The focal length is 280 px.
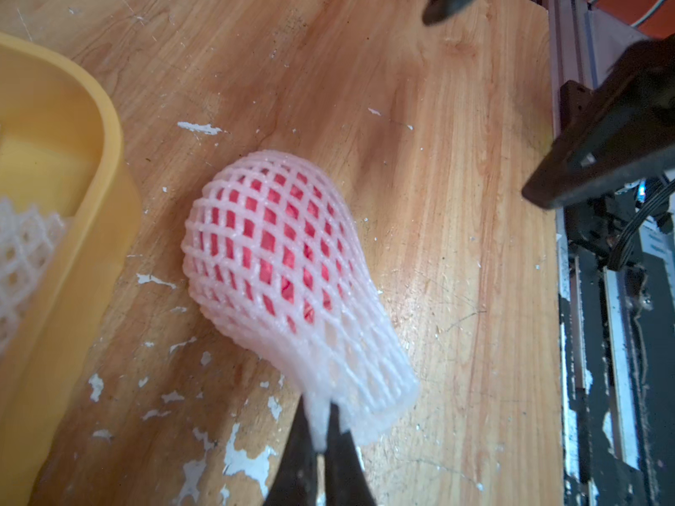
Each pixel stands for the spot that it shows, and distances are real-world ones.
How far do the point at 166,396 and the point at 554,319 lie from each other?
26.3 centimetres

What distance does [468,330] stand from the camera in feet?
0.658

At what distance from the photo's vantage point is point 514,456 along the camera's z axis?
0.182 metres

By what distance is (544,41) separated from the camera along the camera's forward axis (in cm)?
35.9

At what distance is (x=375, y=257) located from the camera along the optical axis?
0.649 feet

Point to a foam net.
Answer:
[354,367]

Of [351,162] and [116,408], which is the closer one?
[116,408]

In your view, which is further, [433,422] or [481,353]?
[481,353]

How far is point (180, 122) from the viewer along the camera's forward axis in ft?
0.613

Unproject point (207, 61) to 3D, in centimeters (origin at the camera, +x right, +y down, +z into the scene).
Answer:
(-10.1, -13.9, 20.9)

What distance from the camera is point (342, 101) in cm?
23.4

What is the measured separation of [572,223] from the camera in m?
0.261

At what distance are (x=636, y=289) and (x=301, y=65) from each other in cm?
33.9

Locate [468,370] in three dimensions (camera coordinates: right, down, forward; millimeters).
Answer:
(84, 71, 191)

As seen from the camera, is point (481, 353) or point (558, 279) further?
point (558, 279)

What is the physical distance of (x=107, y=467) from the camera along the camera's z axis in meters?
0.125

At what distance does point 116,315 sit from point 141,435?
0.185 feet

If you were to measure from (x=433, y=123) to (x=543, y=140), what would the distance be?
124 mm
